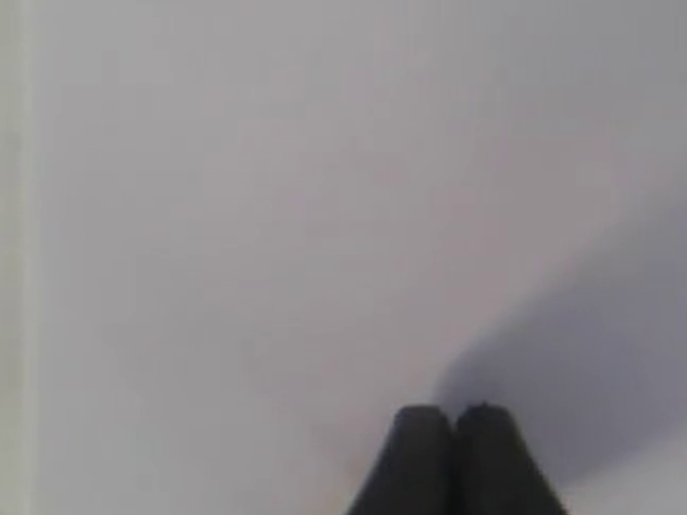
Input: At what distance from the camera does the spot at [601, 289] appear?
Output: Maybe 5.0 in.
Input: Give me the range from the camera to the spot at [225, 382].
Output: Roughly 4.8 in.
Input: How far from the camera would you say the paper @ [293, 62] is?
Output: Estimated at 4.5 in.
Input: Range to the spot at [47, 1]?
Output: It's roughly 4.3 in from the lens.
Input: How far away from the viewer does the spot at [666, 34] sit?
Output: Looks like 4.7 in.
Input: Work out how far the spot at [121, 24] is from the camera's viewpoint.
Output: Looks like 4.4 in.
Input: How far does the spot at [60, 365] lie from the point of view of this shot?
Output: About 4.7 in.
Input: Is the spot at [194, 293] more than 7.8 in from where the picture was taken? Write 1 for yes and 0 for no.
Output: 0
